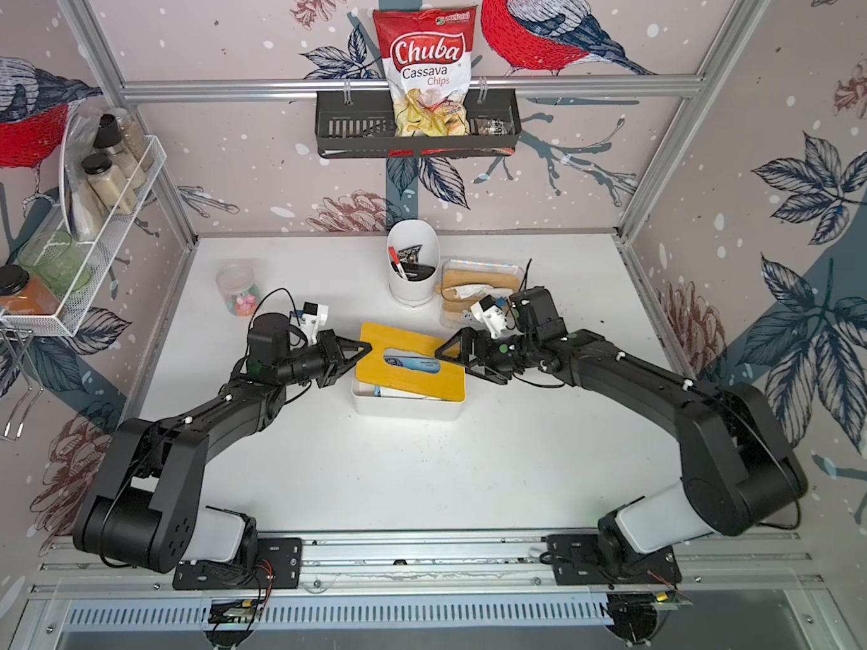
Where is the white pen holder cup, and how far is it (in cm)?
(412, 245), 105.3 cm
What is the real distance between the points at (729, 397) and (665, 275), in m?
0.734
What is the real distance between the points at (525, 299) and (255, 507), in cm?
59.0
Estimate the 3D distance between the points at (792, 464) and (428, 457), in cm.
54.1
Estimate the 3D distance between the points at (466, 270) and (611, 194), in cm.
49.5
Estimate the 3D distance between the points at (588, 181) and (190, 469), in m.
1.117
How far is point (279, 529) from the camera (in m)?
0.793
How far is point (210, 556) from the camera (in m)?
0.579
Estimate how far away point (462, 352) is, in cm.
77.3
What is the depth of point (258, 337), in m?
0.688
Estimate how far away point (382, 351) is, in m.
0.852
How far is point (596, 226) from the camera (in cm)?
127.4
